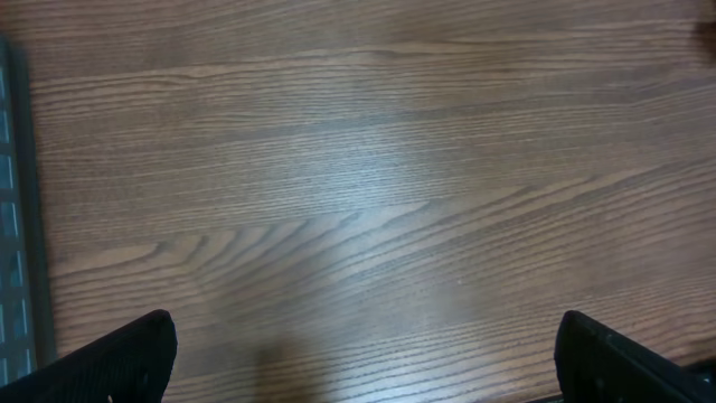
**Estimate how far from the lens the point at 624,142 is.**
I'd say 385 mm.

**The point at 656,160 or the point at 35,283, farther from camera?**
I think the point at 656,160.

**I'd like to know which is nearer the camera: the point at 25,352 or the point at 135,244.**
the point at 25,352

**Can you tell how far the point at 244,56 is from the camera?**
Around 350 mm.

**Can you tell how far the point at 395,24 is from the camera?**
The point at 395,24 sits about 370 mm away.

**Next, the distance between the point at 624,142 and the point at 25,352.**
573 mm

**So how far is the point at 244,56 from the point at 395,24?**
About 155 mm, straight-line.

